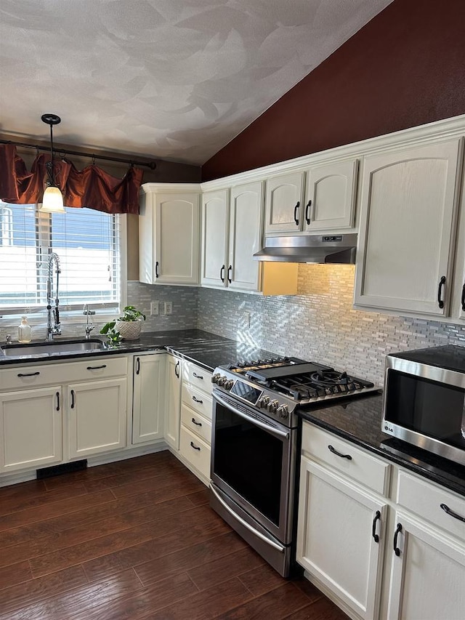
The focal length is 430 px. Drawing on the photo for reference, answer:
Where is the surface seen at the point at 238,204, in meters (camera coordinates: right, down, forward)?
(0.04, -0.74, 3.05)

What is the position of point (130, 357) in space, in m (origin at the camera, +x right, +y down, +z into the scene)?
(-0.77, 0.36, 3.29)

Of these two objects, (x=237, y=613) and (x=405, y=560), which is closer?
(x=405, y=560)

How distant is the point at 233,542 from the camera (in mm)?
2490

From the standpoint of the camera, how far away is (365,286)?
2133 millimetres

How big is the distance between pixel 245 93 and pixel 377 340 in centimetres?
184

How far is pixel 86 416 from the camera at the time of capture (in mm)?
3172

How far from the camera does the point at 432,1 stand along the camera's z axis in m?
2.05

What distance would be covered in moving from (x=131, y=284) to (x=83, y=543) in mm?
2084

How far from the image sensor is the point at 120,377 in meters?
3.27

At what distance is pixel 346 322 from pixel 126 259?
6.77 feet

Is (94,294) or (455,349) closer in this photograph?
(455,349)

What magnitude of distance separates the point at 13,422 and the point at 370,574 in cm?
235

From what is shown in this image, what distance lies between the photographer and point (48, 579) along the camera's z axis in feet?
7.08

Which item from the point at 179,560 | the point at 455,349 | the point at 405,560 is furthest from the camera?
the point at 179,560

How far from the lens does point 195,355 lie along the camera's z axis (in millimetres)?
3119

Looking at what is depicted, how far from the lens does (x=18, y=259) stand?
3352mm

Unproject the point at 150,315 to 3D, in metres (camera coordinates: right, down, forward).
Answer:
(-0.75, 0.05, 3.97)

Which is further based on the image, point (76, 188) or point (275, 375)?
point (76, 188)

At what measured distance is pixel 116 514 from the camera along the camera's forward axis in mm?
2723

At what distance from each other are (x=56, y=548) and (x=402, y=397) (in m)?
2.02

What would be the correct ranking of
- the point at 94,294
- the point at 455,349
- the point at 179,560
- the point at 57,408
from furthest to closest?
the point at 94,294
the point at 57,408
the point at 179,560
the point at 455,349

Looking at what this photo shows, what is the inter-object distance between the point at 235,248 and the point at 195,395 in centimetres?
108
